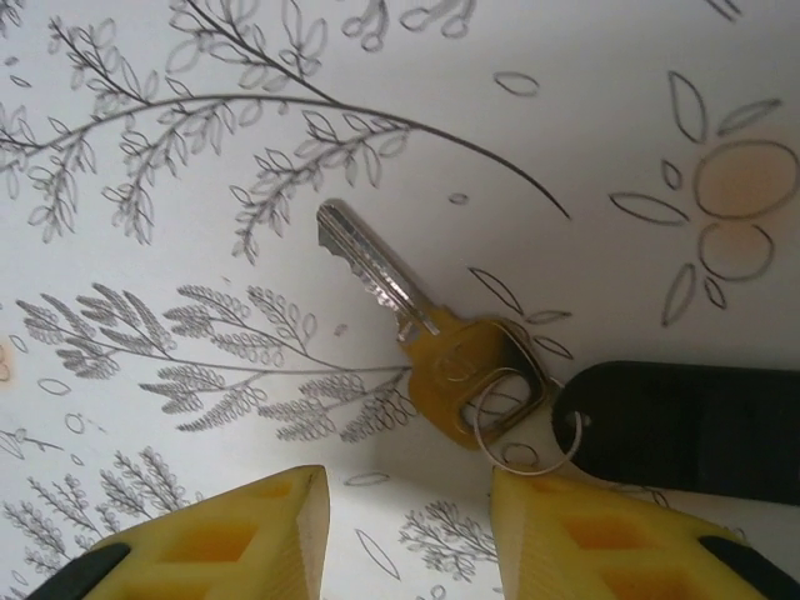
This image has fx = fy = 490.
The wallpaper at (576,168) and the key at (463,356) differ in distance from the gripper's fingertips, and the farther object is the wallpaper.
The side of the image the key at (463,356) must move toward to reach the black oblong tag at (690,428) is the right.
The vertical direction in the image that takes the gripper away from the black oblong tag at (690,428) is down.
